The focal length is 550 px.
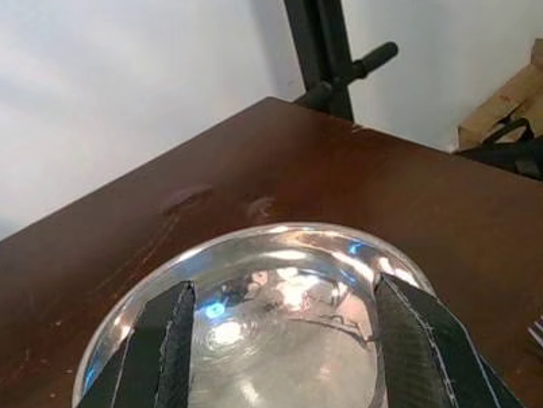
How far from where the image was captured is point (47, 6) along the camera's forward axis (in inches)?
28.31

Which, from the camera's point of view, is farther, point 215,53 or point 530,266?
point 215,53

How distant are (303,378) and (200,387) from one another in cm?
5.0

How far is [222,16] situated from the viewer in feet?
2.854

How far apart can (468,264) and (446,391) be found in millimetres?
272

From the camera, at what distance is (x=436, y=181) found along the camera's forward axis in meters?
0.407

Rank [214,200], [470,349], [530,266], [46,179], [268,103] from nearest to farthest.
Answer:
[470,349]
[530,266]
[214,200]
[268,103]
[46,179]

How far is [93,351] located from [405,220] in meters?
0.229

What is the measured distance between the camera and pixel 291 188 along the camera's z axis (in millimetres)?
449

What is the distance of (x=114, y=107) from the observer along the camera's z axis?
0.816 metres

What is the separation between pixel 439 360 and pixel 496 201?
319mm

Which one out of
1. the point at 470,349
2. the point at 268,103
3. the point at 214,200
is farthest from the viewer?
the point at 268,103

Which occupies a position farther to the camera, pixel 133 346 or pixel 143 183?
pixel 143 183

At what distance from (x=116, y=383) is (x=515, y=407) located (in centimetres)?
5.5

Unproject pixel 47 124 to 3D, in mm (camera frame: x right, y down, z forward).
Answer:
(-325, -115, 769)

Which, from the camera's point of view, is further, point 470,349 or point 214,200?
point 214,200

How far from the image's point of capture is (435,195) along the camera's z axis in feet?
1.291

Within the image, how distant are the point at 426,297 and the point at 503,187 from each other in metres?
0.321

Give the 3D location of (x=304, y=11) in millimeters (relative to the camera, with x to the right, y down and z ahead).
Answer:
(45, -273, 783)

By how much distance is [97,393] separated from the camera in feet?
0.246

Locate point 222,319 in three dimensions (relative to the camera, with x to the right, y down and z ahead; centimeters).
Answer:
(-2.6, 6.0, 27.6)

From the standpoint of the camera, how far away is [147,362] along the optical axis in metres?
0.079

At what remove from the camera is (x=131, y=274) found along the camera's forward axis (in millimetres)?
407
